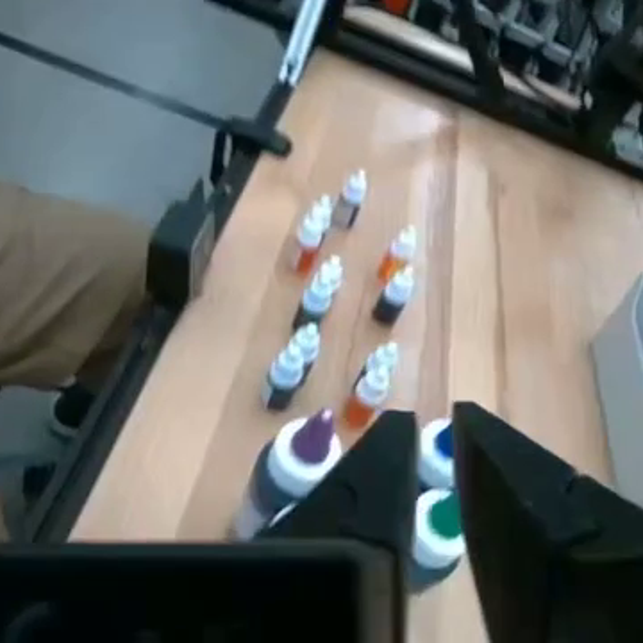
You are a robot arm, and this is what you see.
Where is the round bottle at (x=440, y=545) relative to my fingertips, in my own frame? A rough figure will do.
Should be 1 centimeter to the right, 10 centimeters down and 8 centimeters forward.
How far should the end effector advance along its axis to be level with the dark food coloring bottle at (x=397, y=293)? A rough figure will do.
29 centimeters forward.
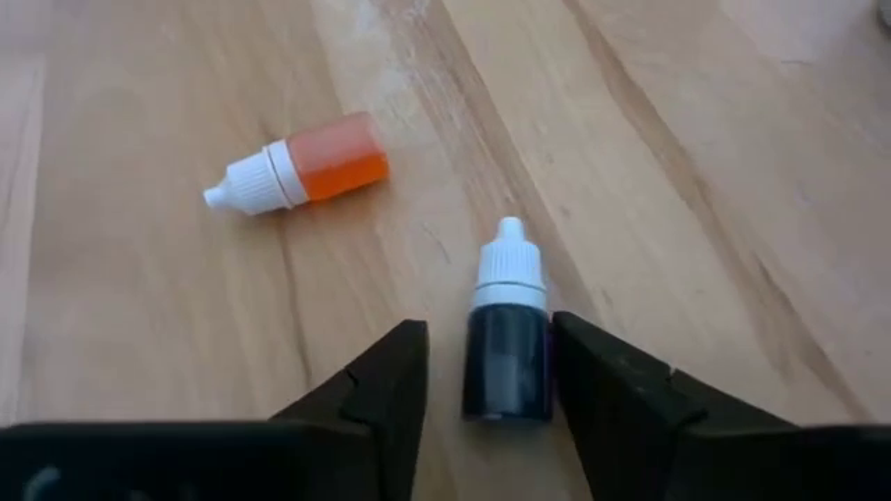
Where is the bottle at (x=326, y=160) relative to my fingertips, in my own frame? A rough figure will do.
Should be 4 centimeters to the left, 4 centimeters up and 2 centimeters forward.
